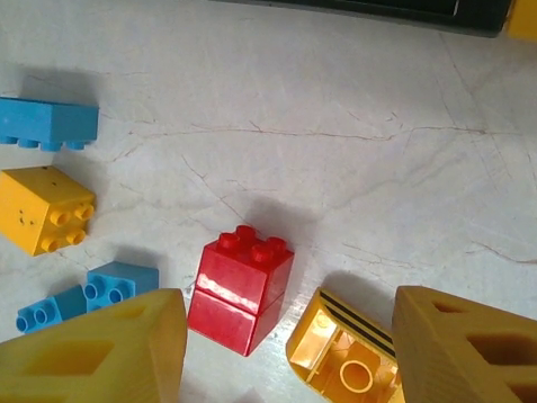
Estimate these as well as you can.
Prompt: how far do the fingers have to go forward to get to the red two-by-two brick at 243,285
1: 32 millimetres 2: 70 millimetres
Response: 2

Prompt: How far to go forward till I'm level with the yellow black-striped brick at 340,361?
1: 55 millimetres 2: 88 millimetres
Response: 1

Prompt: how far left right up down to get on the yellow black-striped brick at 340,361
1: left by 23 millimetres / down by 87 millimetres 2: right by 23 millimetres / up by 87 millimetres 3: left by 23 millimetres / up by 87 millimetres 4: right by 23 millimetres / down by 87 millimetres
Response: 4

Prompt: Lateral offset direction of the red two-by-two brick at 243,285 relative to the TCP: left or right?
1: right 2: left
Response: 2

